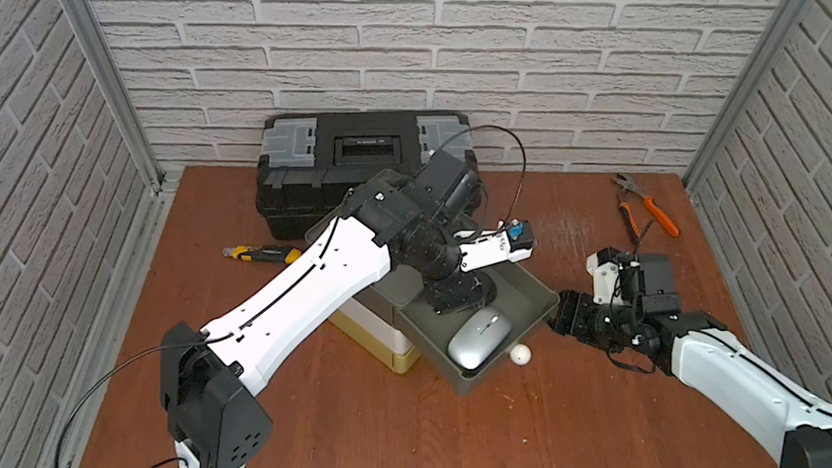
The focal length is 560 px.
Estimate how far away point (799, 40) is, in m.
0.945
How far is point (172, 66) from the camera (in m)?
1.061
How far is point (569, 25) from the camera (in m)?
0.995
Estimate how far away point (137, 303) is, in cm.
103.4
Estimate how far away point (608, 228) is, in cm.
114.9
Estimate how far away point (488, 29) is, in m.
1.003
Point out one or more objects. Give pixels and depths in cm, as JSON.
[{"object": "yellow black utility knife", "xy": [244, 253], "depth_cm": 108.7}, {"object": "orange handled pliers", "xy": [625, 191], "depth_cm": 120.7}]
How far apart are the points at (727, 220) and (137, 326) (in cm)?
116.5
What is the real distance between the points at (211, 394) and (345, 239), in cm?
18.0
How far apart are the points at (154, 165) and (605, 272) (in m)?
0.947
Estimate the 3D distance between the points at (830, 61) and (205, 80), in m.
1.063
